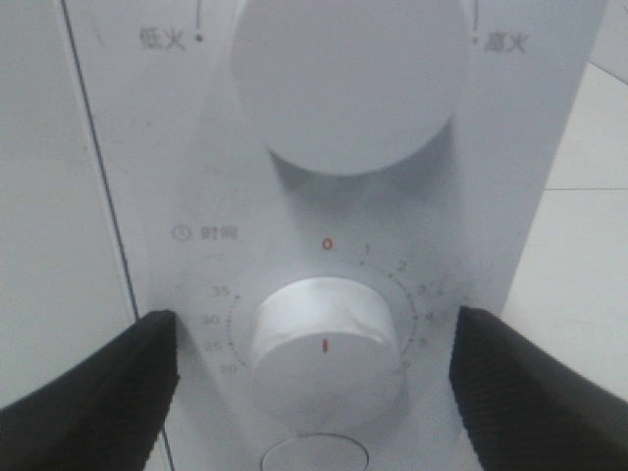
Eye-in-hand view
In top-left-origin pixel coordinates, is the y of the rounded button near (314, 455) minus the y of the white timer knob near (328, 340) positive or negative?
Positive.
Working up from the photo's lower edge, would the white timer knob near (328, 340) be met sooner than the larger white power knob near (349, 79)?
Yes.
